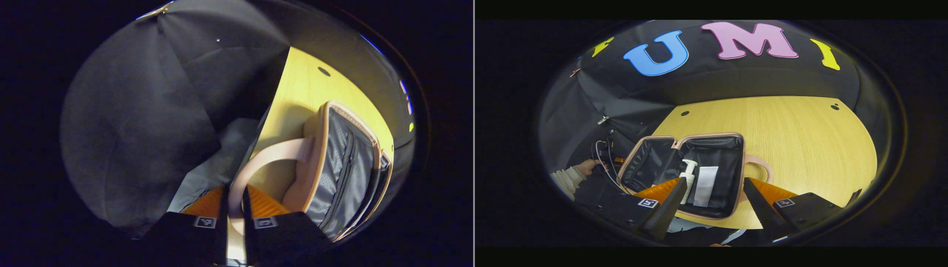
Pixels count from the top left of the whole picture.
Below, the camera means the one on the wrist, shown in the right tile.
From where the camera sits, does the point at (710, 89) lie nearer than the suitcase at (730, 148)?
No
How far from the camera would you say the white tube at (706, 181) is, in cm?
~31.1 centimeters
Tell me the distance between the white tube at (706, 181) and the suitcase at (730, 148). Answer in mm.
~145 millimeters
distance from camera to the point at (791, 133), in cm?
~35.3 centimeters
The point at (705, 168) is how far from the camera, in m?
~0.346 meters
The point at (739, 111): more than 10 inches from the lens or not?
Yes
